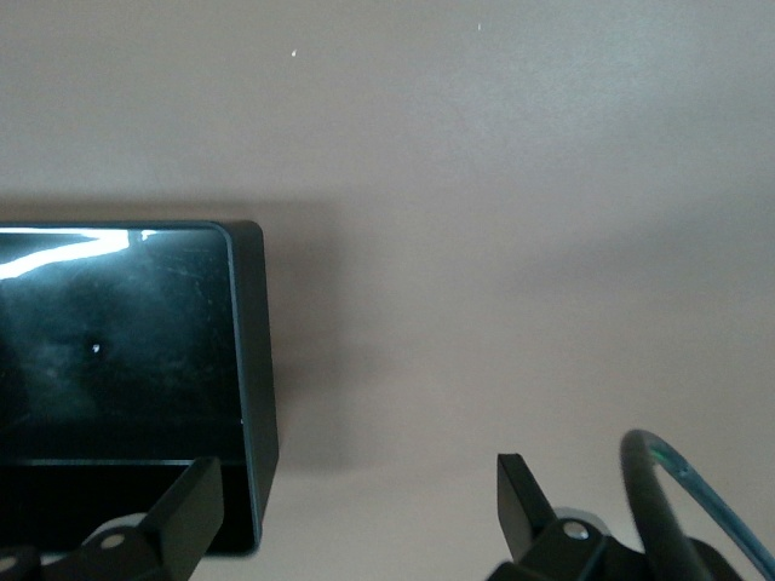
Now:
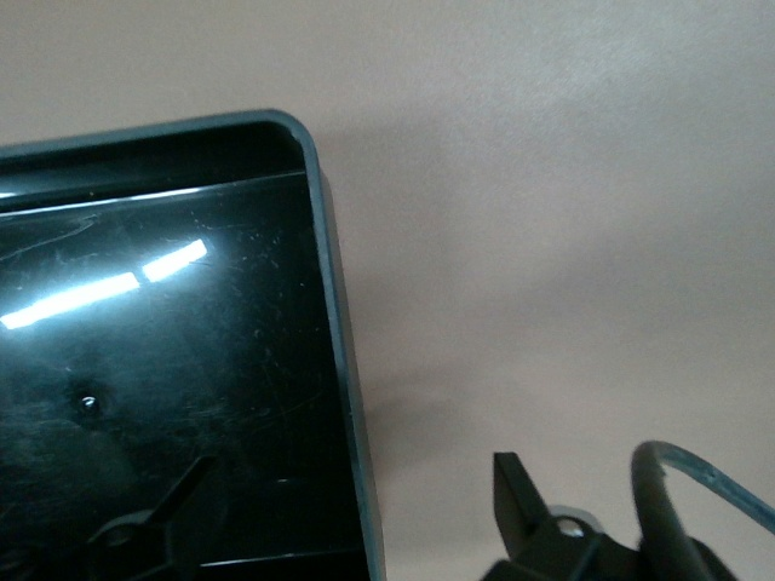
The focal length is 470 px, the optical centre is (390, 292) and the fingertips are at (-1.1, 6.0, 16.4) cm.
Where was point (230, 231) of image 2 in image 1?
[196, 254]
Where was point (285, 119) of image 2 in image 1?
[218, 227]
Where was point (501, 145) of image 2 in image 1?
[388, 217]
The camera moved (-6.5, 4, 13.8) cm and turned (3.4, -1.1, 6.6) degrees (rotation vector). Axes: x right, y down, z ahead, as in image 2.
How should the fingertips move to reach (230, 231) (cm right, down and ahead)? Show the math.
Match in image 1: (196, 254)
Lens distortion: small
With the camera's turn undone = (196, 254) rotated by (-3.4, 1.1, -6.6) degrees = (205, 304)
Shift in y = 304 - 231 = 73 px
Pixels from centre = 304 - 292 = 12 px
Depth = (focal length × move down - pixels from centre × move ahead) / shift = (470 × 4 - 12 × 13.8) / 73 = (1880 - 165.6) / 73 = 1714.4 / 73 = 23.5 cm
Right of the camera = (x - centre x) × depth / focal length = (230 - 390) × 23.5 / 470 = -8.0 cm
Down from the camera = (y - centre y) × depth / focal length = (231 - 292) × 23.5 / 470 = -3.0 cm
From the fingertips = (right, down, depth) - fingertips = (-8.0, -3.0, 23.5) - (-1.1, 6.0, 16.4) = (-6.9, -9.0, 7.1) cm
Between the fingers? no
